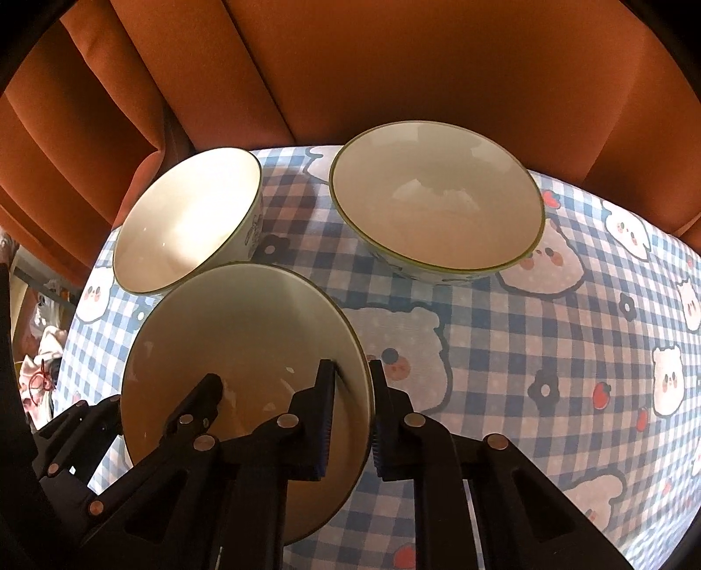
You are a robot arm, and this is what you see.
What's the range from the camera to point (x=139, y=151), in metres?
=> Around 0.218 m.
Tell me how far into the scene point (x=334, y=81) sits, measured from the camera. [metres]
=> Around 0.180 m.
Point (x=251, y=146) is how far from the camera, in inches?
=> Around 10.1 in.
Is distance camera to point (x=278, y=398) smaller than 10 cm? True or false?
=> False.
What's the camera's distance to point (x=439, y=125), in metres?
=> Around 0.150 m.
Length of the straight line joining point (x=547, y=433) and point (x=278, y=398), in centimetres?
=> Around 17.6 cm.
